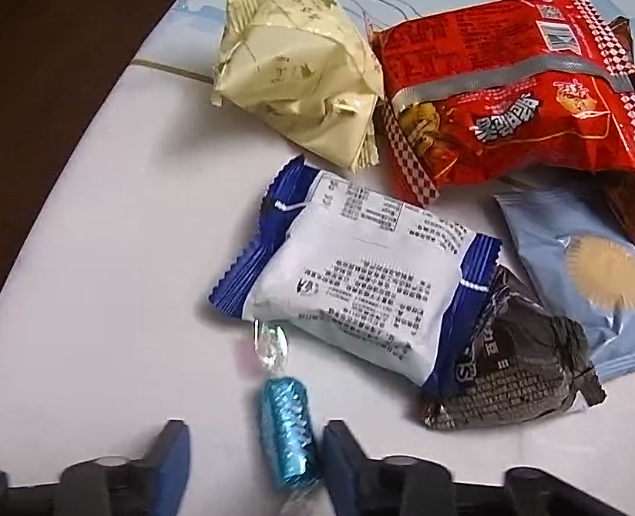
Operator: Please determine whether pixel (x=317, y=65) is closer to the camera than pixel (x=375, y=34).
Robot: Yes.
Operator: How far does pixel (x=290, y=510) lie from the point of view of this shot?
Robot: 0.16 meters.
Operator: Is pixel (x=169, y=17) or is pixel (x=82, y=394) the farther one from the camera?
Robot: Pixel (x=169, y=17).
Operator: Let me know the depth of pixel (x=8, y=55).
Robot: 1.18 meters.
Operator: how far away is pixel (x=55, y=311) from the camera in this shot
Robot: 0.18 meters.
Operator: Measure pixel (x=82, y=394) to pixel (x=290, y=510), straight line.
Robot: 0.07 meters.
Operator: I need the actual distance from pixel (x=8, y=55) to pixel (x=317, y=65), not the on-screen one.
Robot: 1.29 meters.
